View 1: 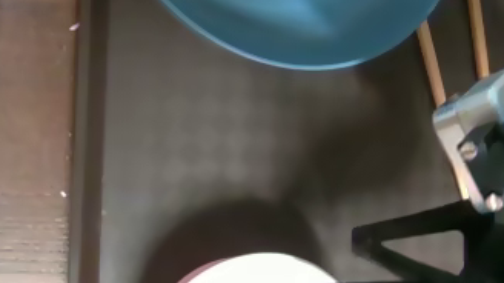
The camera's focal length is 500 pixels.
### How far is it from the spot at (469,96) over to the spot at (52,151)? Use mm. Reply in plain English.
Going straight from the spot at (469,96) to the spot at (52,151) covers 193 mm.

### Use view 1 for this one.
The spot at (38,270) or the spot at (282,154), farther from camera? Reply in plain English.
Of the spot at (38,270) and the spot at (282,154), the one farther from the camera is the spot at (282,154).

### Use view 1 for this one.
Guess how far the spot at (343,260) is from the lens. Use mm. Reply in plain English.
Looking through the camera, the spot at (343,260) is about 306 mm away.

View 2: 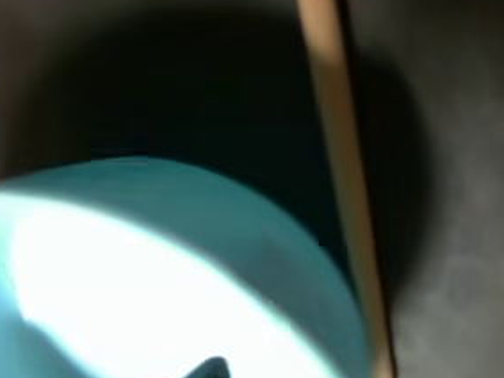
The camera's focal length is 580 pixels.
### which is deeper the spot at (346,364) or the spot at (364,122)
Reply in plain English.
Between the spot at (346,364) and the spot at (364,122), the greater distance from the camera belongs to the spot at (364,122).

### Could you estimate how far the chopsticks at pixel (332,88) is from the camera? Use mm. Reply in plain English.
The distance between the lens and the chopsticks at pixel (332,88) is 115 mm.

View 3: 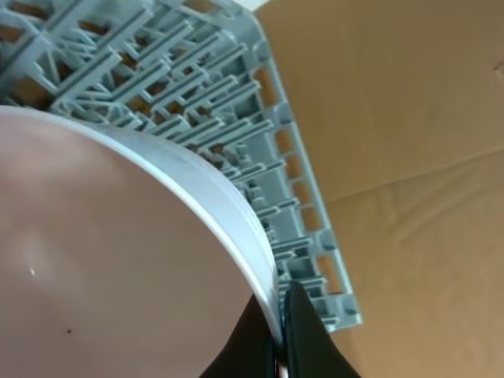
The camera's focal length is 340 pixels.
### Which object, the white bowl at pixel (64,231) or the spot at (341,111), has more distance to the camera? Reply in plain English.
Of the white bowl at pixel (64,231) and the spot at (341,111), the one sitting further away is the spot at (341,111).

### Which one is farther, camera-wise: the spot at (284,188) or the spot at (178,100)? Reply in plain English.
Of the spot at (284,188) and the spot at (178,100), the camera is farther from the spot at (284,188).

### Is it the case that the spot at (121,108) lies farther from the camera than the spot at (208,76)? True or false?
False.

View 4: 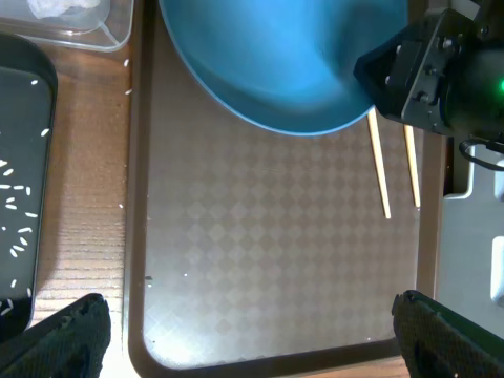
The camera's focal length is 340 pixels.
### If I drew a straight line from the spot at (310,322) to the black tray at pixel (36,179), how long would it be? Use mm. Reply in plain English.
Going straight from the spot at (310,322) to the black tray at pixel (36,179) covers 253 mm.

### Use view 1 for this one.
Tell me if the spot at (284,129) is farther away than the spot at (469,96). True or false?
True.

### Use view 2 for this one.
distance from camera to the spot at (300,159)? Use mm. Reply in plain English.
The z-distance from the camera to the spot at (300,159) is 127 mm.

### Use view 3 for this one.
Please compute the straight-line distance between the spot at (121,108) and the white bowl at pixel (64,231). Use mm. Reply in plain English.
The estimated distance from the white bowl at pixel (64,231) to the spot at (121,108) is 257 mm.

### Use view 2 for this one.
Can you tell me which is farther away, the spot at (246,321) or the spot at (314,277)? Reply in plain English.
Comparing the spot at (246,321) with the spot at (314,277), the object at greater depth is the spot at (246,321).

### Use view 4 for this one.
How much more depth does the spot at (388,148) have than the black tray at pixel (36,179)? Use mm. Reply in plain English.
Along the depth axis, the spot at (388,148) lies beyond the black tray at pixel (36,179) by 103 mm.

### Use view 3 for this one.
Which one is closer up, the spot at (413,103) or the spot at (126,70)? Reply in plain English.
Of the spot at (413,103) and the spot at (126,70), the camera is closer to the spot at (126,70).

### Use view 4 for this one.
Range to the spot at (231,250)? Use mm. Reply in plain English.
Looking through the camera, the spot at (231,250) is about 283 mm away.

